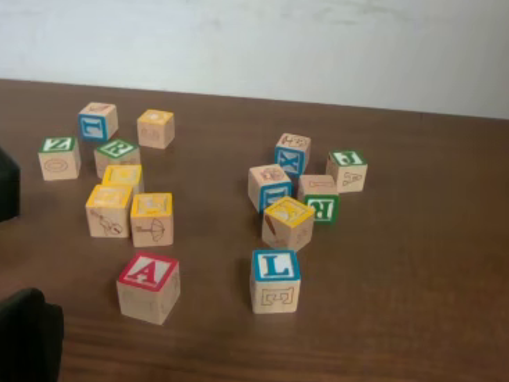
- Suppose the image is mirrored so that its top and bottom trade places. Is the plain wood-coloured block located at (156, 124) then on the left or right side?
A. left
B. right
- A
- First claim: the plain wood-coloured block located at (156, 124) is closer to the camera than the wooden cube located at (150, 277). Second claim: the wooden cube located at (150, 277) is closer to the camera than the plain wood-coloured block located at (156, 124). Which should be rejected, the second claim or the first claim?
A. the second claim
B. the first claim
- B
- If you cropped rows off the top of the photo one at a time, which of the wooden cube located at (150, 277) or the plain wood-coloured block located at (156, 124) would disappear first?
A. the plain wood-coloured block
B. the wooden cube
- A
